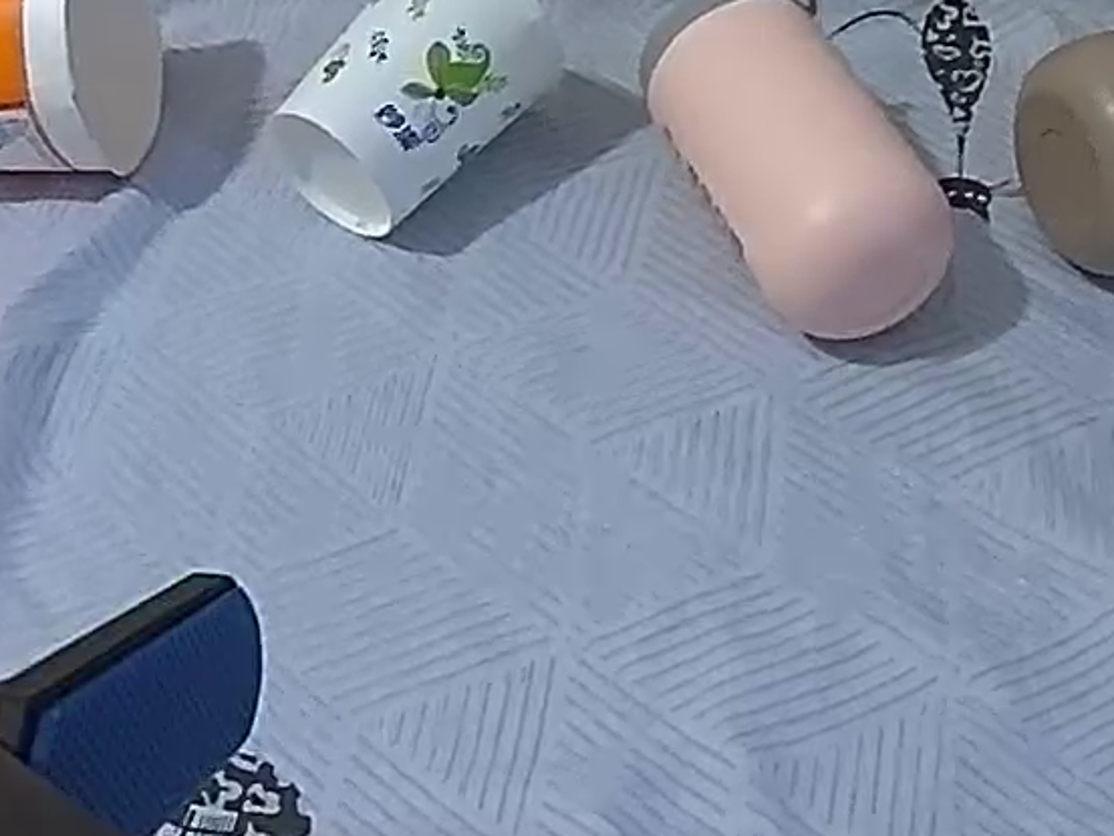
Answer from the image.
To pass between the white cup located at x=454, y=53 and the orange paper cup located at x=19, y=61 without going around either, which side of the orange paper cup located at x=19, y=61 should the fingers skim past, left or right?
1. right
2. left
1
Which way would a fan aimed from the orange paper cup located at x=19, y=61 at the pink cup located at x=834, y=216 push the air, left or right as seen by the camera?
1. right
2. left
1
